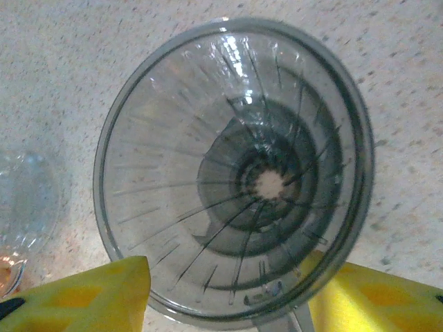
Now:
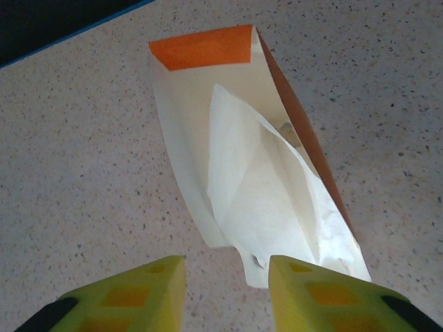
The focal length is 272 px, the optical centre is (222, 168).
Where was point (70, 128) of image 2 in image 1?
out of view
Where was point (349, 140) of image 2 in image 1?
out of view
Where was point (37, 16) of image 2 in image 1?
out of view
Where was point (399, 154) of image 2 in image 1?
out of view
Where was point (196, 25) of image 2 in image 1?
out of view
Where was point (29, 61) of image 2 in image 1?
out of view
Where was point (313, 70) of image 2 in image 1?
out of view
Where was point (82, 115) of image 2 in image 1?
out of view
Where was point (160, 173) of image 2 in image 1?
[373, 13]
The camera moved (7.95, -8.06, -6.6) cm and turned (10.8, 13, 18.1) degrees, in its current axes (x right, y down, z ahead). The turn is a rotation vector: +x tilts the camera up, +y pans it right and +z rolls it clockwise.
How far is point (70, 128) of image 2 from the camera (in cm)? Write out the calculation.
Match in image 1: out of view, so can't triangulate
Depth ≈ 29.7 cm
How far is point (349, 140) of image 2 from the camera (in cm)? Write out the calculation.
Match in image 1: out of view, so can't triangulate
Depth ≈ 21.3 cm
